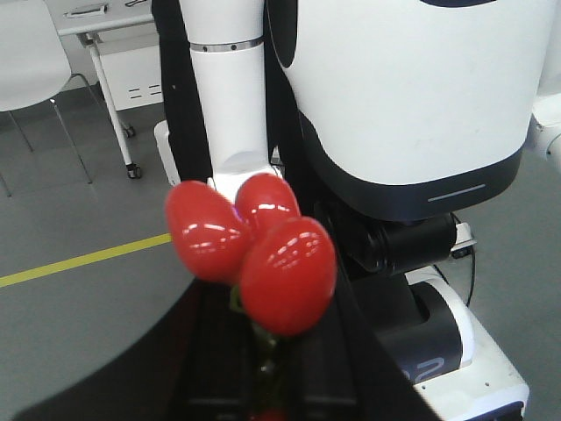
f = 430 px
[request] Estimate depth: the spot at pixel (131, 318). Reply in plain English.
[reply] Measured from the camera, the spot at pixel (131, 318) is 1.50 m away.
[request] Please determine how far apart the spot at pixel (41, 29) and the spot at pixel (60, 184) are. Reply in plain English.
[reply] The estimated distance from the spot at pixel (60, 184) to the spot at pixel (41, 29) is 0.79 m.
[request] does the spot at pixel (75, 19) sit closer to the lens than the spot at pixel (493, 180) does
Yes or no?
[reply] No.
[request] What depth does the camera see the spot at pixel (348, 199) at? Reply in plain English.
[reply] The distance from the camera to the spot at pixel (348, 199) is 0.53 m.
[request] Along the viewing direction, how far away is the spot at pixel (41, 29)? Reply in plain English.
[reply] In camera coordinates, the spot at pixel (41, 29) has a depth of 2.21 m.
